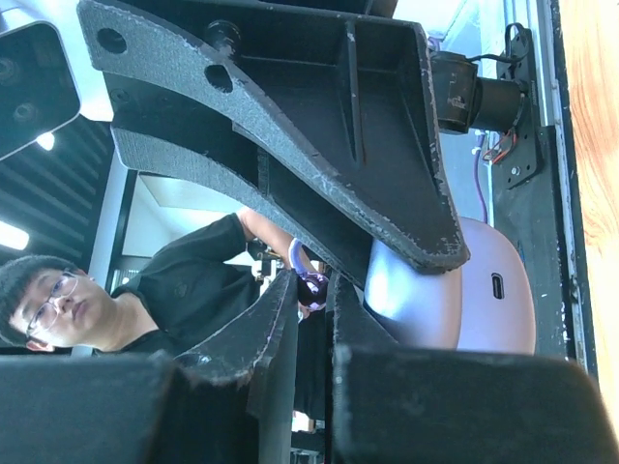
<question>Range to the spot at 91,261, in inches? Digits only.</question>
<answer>155.2</answer>
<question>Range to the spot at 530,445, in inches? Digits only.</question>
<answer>1.1</answer>
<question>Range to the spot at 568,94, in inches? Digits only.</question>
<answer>16.9</answer>
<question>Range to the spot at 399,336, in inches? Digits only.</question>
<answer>4.2</answer>
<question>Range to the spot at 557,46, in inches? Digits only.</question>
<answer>17.9</answer>
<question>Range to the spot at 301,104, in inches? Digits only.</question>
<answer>4.9</answer>
